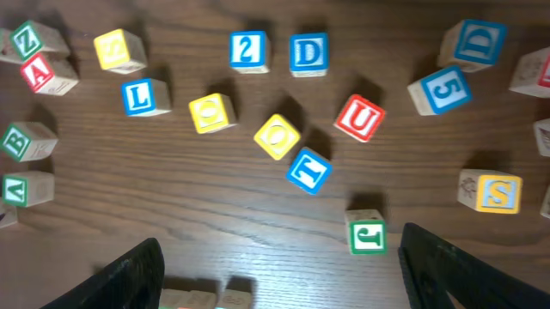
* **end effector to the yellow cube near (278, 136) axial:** 15.3 cm
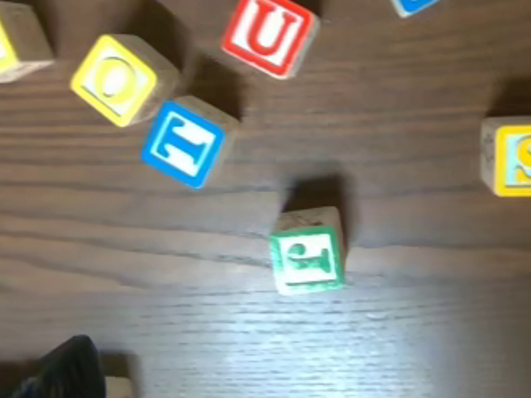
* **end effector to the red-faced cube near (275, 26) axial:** 15.0 cm
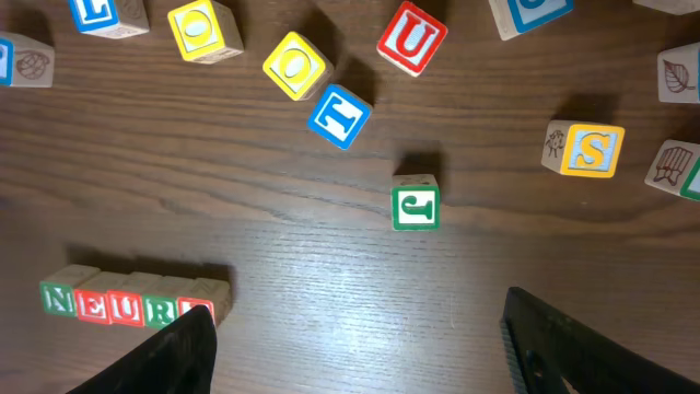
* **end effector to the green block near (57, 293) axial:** 15.5 cm
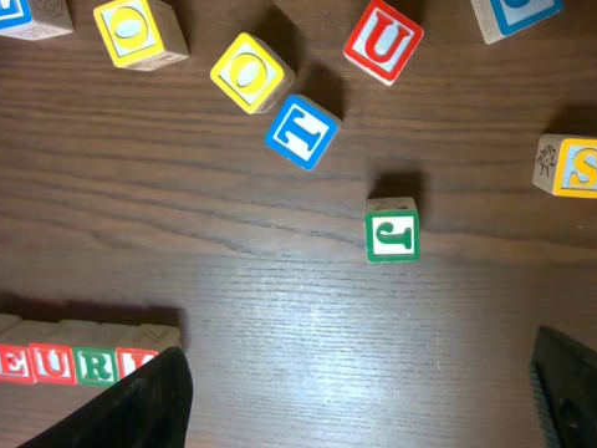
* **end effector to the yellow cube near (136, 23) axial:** 15.4 cm
